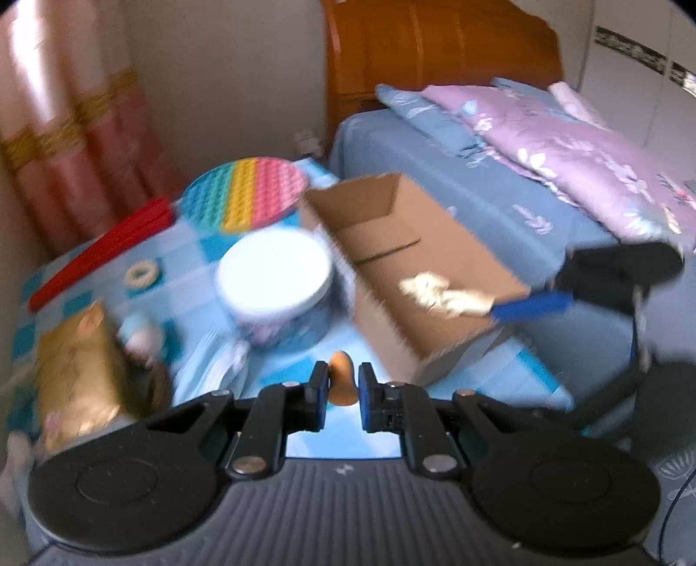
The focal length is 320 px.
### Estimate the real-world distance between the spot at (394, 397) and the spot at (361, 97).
approx. 45.9 inches

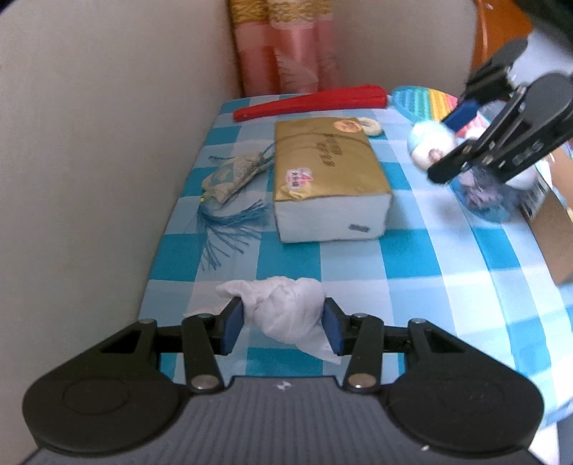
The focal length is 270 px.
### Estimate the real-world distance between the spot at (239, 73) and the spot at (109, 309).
approx. 24.5 inches

